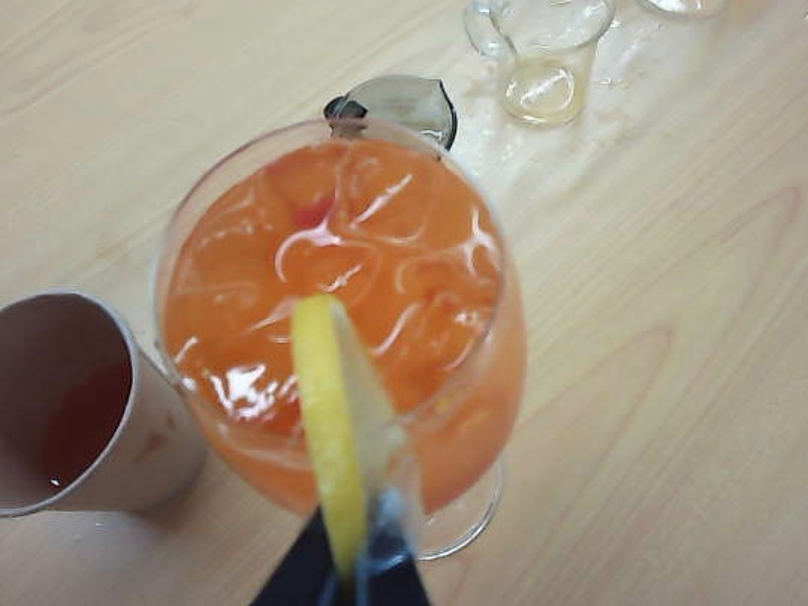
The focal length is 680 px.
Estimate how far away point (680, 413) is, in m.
0.299
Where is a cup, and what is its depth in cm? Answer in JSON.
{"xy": [53, 415], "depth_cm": 28.3}
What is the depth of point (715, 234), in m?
0.337
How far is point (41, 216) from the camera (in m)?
0.376
